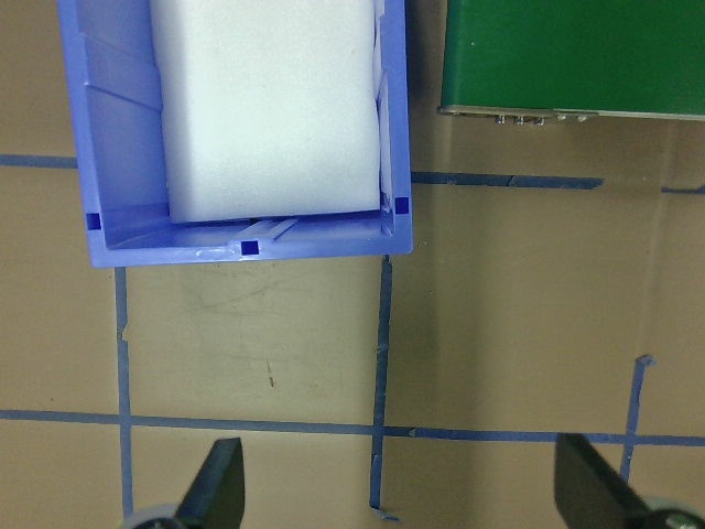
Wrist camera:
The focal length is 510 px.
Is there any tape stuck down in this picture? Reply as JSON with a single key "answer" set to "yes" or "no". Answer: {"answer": "yes"}
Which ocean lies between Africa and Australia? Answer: The Indian Ocean lies between Africa and Australia.
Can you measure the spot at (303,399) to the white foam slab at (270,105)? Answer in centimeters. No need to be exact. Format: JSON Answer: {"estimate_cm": 27}
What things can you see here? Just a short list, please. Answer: blue bin, white foam, green box-like object, tape, dark gripper fingers
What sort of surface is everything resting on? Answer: a brown, cardboard-like surface
